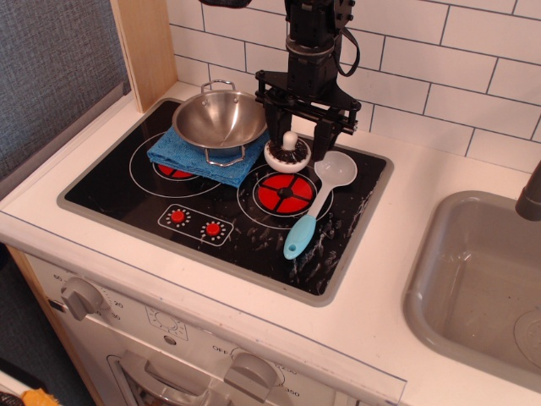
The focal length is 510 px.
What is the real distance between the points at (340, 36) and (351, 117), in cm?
6.9
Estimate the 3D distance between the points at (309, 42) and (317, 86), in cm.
4.1
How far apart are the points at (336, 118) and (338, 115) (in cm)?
0.5
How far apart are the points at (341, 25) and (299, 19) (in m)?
0.036
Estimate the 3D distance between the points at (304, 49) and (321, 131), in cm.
7.6
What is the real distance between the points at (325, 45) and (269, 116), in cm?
9.0
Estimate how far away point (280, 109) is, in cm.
47.1
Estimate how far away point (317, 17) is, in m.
0.393
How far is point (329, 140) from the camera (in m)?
0.461
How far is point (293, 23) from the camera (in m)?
0.407
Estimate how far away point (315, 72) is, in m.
0.426
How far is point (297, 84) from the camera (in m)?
0.442
